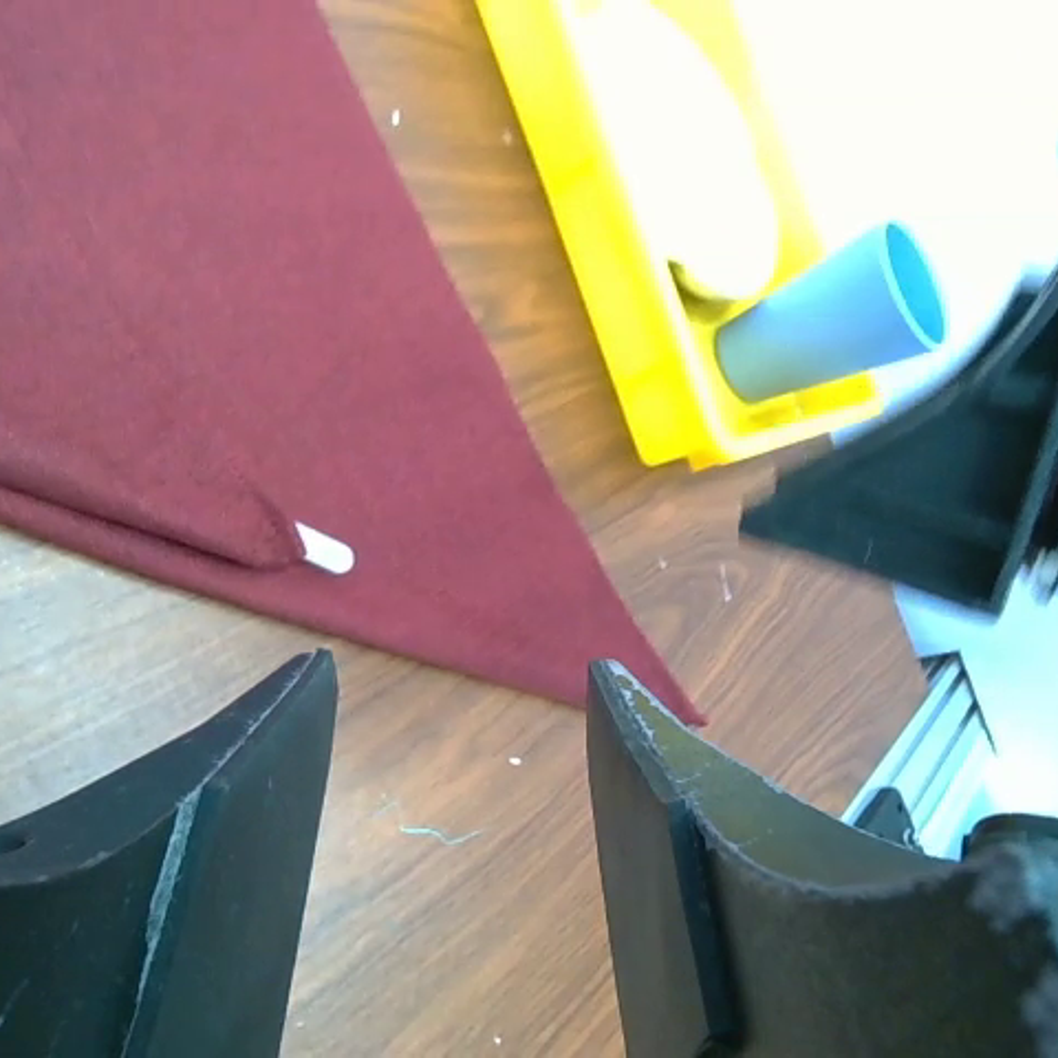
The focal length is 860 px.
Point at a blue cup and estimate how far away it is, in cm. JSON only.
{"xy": [867, 309], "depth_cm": 51.6}
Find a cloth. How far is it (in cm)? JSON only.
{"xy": [126, 307], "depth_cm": 31.7}
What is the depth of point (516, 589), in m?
0.41
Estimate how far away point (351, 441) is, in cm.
37.2
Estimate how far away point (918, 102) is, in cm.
64.9
